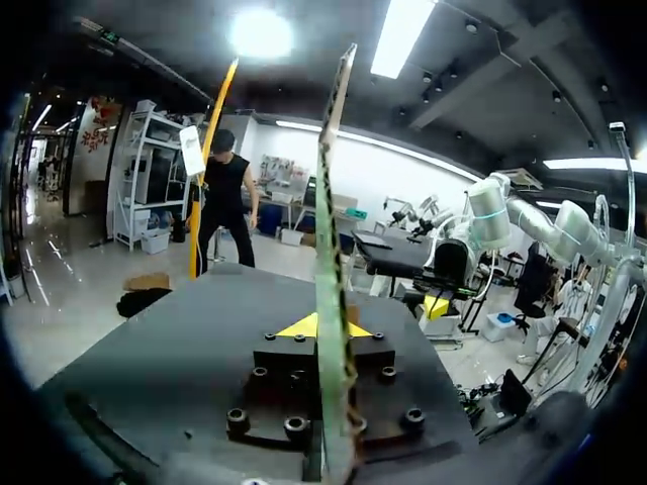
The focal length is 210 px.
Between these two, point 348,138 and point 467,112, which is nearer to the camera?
point 467,112

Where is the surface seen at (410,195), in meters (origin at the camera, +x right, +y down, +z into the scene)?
(2.029, -0.990, 4.718)

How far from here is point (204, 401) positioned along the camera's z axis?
0.653ft

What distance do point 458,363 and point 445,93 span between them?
10.899 feet

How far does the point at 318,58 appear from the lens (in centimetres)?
245.5

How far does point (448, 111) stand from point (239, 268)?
14.334 feet

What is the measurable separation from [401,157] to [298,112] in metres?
2.619

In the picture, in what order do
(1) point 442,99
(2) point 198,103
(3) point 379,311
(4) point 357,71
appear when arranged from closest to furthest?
(3) point 379,311, (1) point 442,99, (4) point 357,71, (2) point 198,103

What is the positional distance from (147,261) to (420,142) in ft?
17.934

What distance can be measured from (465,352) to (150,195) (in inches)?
162.17

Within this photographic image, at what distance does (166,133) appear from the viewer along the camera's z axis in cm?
211.2

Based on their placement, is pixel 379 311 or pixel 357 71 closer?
pixel 379 311

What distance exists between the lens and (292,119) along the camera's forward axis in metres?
4.240

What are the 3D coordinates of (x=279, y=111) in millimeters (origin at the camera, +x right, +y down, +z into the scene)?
(-1046, -2876, 4208)

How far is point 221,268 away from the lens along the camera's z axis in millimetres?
659

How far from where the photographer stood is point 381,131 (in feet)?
13.852

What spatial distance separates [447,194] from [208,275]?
5.509 meters

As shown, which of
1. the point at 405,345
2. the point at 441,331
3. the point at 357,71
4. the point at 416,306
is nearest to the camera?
the point at 405,345

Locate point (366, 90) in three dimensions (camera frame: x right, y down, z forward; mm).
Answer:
(779, -2780, 3298)

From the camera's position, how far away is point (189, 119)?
2.553 meters

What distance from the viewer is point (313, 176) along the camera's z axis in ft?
14.605

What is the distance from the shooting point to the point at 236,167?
4.785ft

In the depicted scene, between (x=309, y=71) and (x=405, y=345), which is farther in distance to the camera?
(x=309, y=71)
